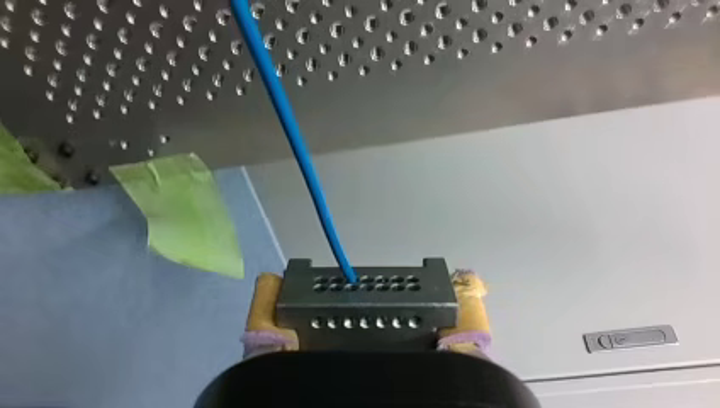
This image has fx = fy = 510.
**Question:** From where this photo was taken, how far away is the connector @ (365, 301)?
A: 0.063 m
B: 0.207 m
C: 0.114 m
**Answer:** C

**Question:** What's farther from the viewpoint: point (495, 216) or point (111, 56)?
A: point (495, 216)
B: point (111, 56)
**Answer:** A

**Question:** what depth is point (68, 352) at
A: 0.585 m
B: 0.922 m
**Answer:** A

